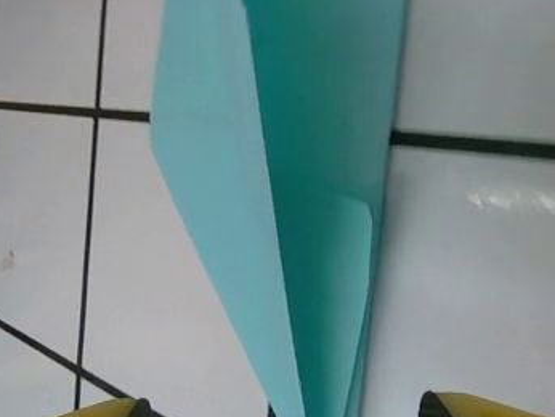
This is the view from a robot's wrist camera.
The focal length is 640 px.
The estimated depth of pixel (273, 271) from the camera is 177 mm.
Pixel (374, 318) lies at a distance from pixel (278, 276) of about 29 mm.
Going straight from pixel (525, 113) to pixel (177, 69) covers 115 mm.
Looking through the camera, pixel (525, 113) is about 131 mm away.
In camera coordinates, pixel (278, 276) has a depth of 172 mm.
